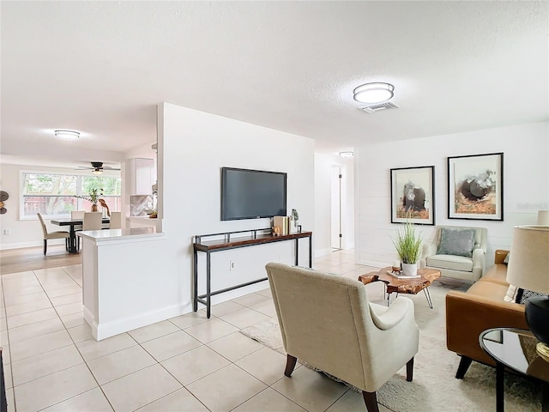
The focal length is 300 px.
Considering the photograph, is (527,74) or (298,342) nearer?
(298,342)

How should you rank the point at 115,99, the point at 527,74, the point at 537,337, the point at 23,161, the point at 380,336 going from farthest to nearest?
the point at 23,161
the point at 115,99
the point at 527,74
the point at 380,336
the point at 537,337

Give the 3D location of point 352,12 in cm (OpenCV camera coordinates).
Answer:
(44, -109, 169)

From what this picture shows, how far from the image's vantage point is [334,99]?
3.17 meters

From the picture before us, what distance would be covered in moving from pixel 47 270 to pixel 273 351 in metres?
5.12

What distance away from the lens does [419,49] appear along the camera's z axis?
212 cm

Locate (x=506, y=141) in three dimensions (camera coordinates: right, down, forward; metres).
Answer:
(3.38, -0.94, 4.36)

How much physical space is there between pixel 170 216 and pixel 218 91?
56.9 inches

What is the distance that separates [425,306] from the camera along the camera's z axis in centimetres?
364

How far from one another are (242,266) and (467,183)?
3.69m

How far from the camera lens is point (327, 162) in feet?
23.3

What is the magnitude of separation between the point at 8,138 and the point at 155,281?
4.05 metres

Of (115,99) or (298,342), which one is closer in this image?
(298,342)

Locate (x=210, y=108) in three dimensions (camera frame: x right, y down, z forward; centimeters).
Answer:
(-73, -112, 344)

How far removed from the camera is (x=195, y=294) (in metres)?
3.45

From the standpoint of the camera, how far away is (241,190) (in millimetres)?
4039

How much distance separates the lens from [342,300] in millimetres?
1590

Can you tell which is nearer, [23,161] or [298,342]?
[298,342]

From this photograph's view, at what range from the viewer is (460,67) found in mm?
2414

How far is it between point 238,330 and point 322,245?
4.17 m

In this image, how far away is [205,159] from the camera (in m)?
3.65

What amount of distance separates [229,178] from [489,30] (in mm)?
2882

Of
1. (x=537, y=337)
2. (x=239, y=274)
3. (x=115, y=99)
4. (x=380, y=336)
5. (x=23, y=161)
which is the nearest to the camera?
(x=537, y=337)
